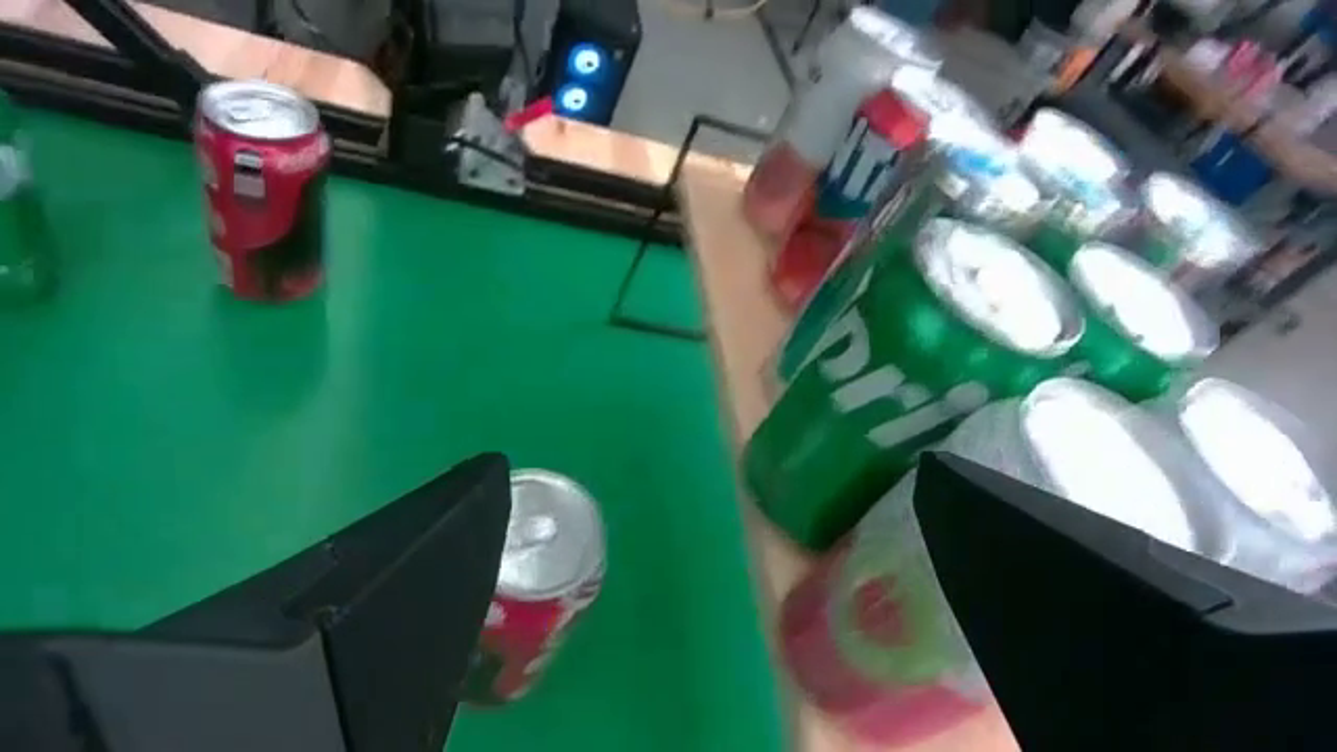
Query: Pushing the red cola can at 262,143 leftward: does that bring it nearer the image centre?
Result: no
Query: If the camera swivels sideways, in which direction, right or left, is the red cola can at 262,143 lost before it is ever centred?
Result: right
